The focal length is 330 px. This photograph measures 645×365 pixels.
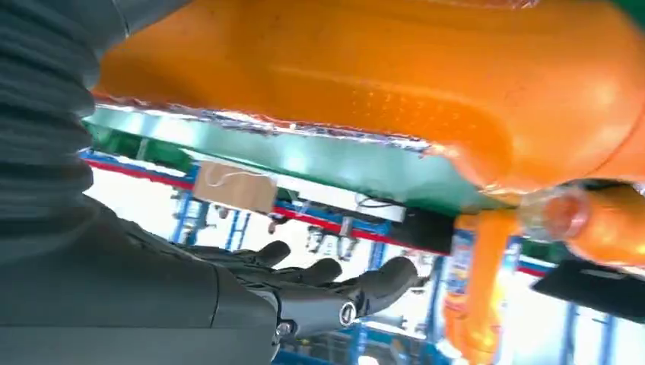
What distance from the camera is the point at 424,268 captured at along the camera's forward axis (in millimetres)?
3712

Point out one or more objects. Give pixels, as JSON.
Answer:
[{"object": "orange bottle", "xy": [381, 76]}]

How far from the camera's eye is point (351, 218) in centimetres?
233.2
